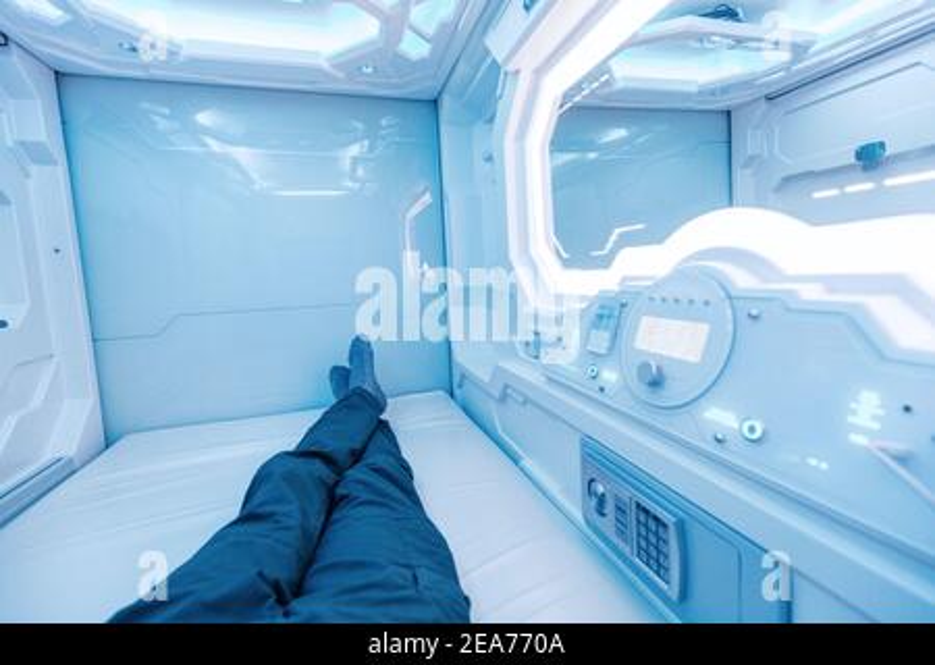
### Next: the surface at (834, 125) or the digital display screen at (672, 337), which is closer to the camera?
the digital display screen at (672, 337)

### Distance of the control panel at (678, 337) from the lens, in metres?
roughly 0.944 m

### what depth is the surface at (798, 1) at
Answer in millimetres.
roughly 1312 mm

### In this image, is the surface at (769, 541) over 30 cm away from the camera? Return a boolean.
true

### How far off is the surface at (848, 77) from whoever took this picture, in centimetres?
roughly 123.5 cm

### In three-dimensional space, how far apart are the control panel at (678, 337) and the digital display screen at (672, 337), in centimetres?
roughly 1.7 cm

